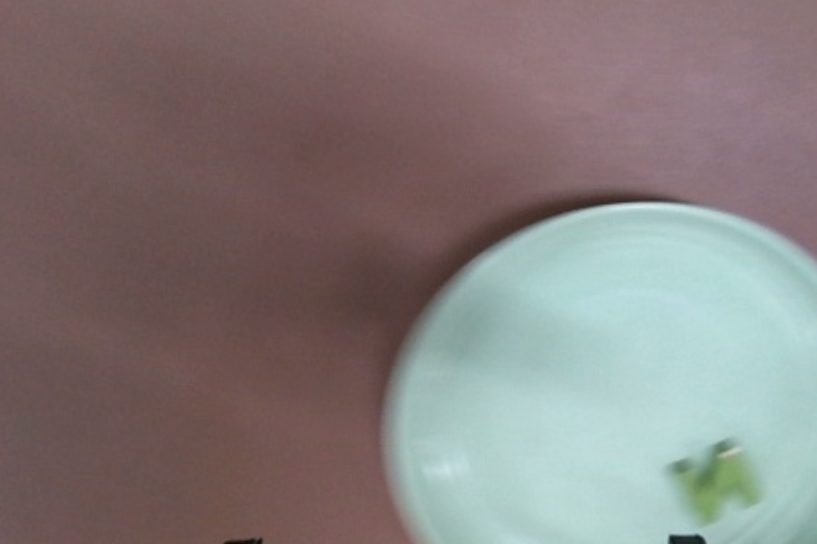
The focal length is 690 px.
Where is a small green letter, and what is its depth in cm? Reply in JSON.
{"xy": [716, 477], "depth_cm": 29.8}
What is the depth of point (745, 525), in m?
0.304
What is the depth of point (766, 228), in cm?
27.7
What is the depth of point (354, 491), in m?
0.313
